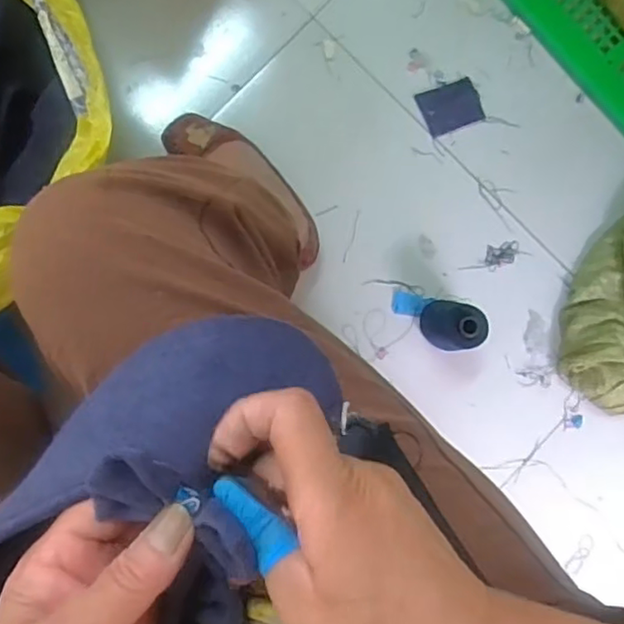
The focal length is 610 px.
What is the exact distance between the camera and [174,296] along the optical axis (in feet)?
1.000

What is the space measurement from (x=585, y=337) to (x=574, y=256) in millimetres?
112

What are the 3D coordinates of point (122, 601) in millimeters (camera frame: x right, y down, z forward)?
(-67, 103, 217)

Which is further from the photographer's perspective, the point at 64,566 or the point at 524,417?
the point at 524,417

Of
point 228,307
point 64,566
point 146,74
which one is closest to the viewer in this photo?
point 64,566

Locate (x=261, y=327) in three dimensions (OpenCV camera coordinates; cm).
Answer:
(-2.2, 0.7, 26.3)

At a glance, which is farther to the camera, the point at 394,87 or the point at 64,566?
the point at 394,87

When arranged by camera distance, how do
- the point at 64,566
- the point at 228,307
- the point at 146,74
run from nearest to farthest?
the point at 64,566
the point at 228,307
the point at 146,74

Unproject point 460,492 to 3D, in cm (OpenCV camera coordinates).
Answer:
(8.0, 9.7, 32.7)

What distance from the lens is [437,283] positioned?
2.638 feet

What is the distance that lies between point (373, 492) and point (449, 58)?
29.13 inches

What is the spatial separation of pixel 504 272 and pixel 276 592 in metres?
0.666

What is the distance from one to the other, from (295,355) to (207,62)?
2.117 ft

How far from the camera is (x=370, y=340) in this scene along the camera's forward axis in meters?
0.793

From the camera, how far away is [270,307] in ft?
1.078

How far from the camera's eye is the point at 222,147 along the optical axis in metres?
0.745

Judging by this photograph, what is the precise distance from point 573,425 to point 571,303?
0.537 feet

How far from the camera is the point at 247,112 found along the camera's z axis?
81.1 centimetres

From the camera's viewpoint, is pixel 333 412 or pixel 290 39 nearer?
pixel 333 412

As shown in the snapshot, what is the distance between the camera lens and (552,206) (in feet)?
2.679

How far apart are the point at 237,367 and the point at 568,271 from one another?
677 millimetres

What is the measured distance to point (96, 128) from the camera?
0.494m

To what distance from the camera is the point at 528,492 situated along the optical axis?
80.7 centimetres
